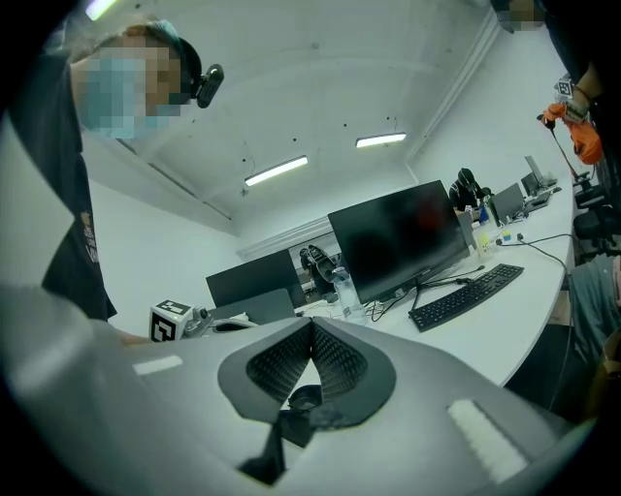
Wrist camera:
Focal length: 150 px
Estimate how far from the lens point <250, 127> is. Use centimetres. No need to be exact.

Somewhere near 198 cm.

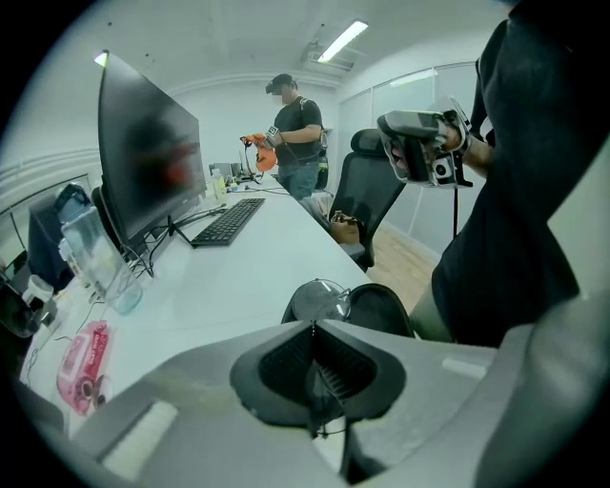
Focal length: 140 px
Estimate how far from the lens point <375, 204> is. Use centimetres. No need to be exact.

Somewhere near 65 cm.

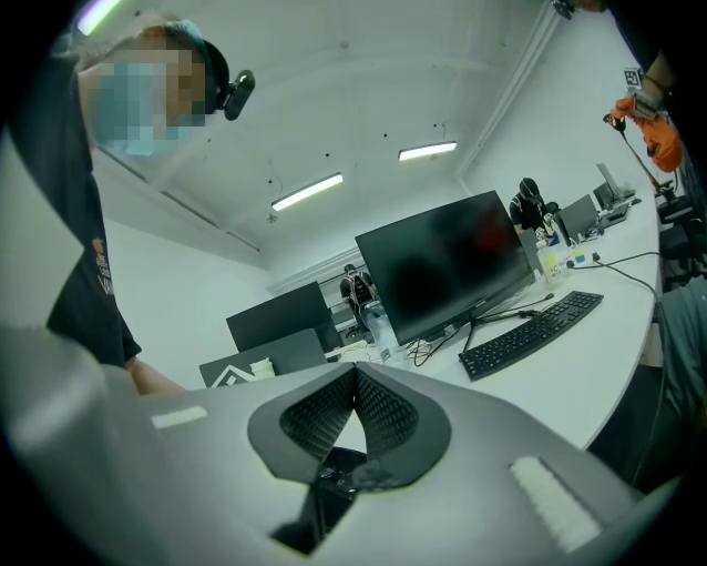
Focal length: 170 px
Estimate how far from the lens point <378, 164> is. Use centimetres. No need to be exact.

Somewhere near 300 cm.

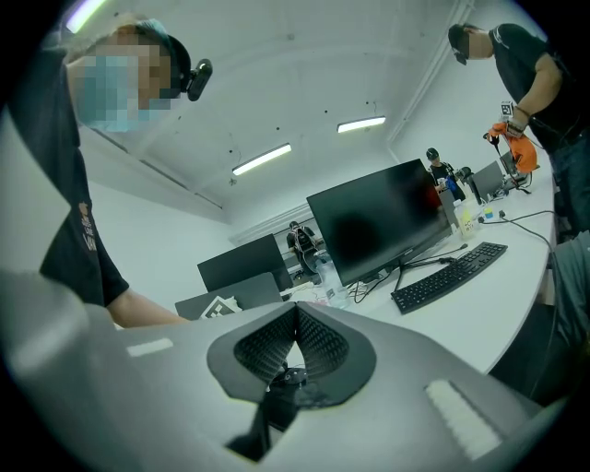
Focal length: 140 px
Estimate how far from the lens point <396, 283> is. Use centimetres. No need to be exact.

Somewhere near 46 cm.

